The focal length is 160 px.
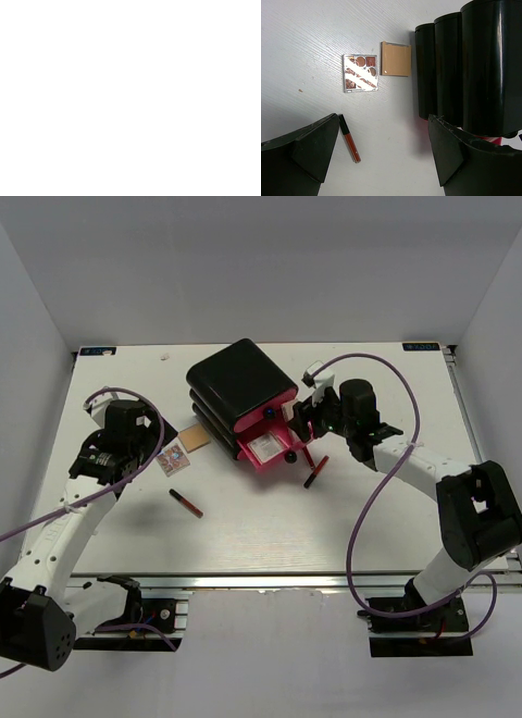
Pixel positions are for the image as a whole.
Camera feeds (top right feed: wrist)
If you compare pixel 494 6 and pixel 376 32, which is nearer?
pixel 494 6

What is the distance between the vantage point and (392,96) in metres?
0.348

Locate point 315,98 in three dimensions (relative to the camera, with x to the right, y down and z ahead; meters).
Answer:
(-0.130, -0.003, 0.282)

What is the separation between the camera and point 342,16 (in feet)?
0.947

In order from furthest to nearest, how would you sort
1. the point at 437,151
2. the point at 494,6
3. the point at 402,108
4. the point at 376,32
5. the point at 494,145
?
1. the point at 402,108
2. the point at 376,32
3. the point at 494,6
4. the point at 437,151
5. the point at 494,145

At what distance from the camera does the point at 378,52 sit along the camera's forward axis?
326 millimetres

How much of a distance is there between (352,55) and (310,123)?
0.477 ft

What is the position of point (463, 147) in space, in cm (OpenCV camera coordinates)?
(3.7, 2.4, 7.8)

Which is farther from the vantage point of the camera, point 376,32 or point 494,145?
point 376,32

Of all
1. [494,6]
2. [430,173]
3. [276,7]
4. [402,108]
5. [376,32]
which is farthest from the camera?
[430,173]

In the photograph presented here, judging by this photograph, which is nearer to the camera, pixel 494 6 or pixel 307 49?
pixel 494 6

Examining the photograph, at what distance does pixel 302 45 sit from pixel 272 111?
11.9 cm

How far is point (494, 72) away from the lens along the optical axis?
0.712 ft

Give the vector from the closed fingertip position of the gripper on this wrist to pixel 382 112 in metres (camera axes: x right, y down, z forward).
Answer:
(-0.008, 0.011, 0.192)

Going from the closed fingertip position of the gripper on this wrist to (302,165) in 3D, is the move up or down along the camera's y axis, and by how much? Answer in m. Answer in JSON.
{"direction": "down", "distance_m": 0.020}

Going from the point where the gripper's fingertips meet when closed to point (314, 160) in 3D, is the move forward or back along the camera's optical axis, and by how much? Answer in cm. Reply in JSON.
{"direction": "back", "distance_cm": 4.7}

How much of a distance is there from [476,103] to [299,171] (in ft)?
0.764

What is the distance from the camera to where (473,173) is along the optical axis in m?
0.072

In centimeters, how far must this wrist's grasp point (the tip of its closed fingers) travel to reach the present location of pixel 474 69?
16.6

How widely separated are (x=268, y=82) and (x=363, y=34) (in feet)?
0.595

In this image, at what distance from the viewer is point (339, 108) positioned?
302 mm

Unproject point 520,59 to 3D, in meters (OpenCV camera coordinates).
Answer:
(0.186, -0.056, 0.223)

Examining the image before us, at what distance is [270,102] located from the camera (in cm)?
25.4

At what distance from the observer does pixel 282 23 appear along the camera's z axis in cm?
25.1

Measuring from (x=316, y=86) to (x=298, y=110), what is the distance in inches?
1.97

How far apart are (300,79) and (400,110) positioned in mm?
208

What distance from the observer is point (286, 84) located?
261 millimetres
